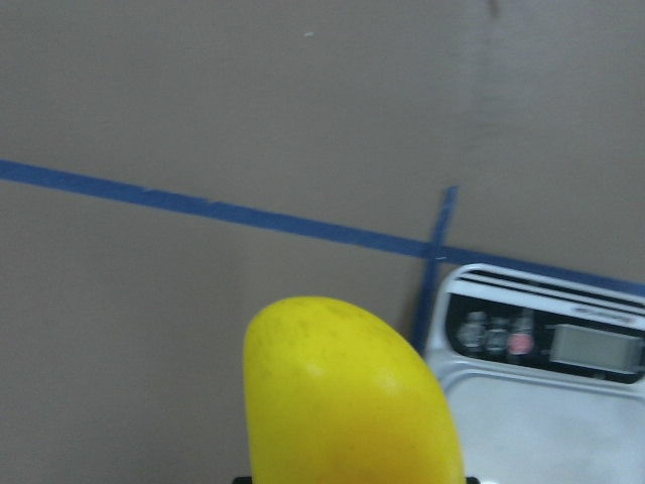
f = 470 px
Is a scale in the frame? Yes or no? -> Yes.
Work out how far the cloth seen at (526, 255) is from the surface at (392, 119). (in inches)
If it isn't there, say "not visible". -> not visible
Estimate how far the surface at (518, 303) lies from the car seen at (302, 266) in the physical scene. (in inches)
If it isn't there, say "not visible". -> not visible
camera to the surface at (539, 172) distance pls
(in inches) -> The estimated depth of the surface at (539, 172) from the camera is 11.9 inches.
